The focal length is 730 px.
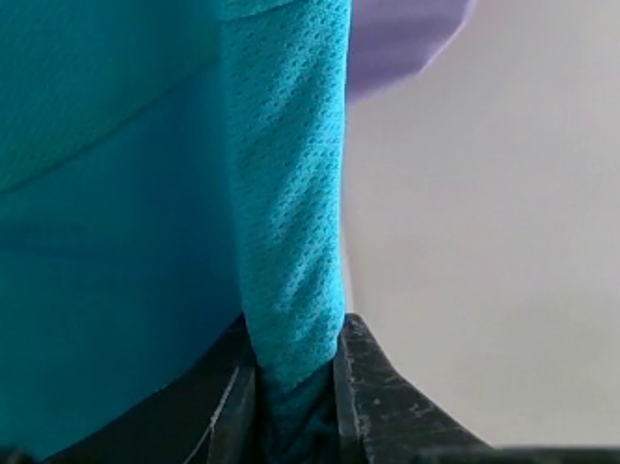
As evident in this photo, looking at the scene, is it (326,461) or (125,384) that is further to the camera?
(125,384)

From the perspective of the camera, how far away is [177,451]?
0.077m

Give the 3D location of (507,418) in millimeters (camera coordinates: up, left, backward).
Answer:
(-208, -221, -804)

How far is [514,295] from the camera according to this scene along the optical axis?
2.498 feet

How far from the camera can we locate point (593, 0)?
2.144 ft

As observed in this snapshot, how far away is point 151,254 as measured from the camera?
0.149 meters

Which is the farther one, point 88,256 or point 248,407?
point 88,256

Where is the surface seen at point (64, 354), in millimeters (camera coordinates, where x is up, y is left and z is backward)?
(-26, 51, -152)

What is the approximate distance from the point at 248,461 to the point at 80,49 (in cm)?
8.2

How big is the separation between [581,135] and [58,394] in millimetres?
636

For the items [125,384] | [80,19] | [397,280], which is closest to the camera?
[80,19]

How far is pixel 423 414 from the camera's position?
0.292ft

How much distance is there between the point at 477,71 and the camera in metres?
0.705

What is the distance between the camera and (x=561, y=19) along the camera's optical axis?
66.7 centimetres

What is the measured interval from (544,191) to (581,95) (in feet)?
0.322

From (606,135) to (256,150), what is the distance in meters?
0.654

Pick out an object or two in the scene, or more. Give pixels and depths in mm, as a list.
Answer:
- t-shirt [10, 66]: 134 mm

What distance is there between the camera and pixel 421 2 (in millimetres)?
577
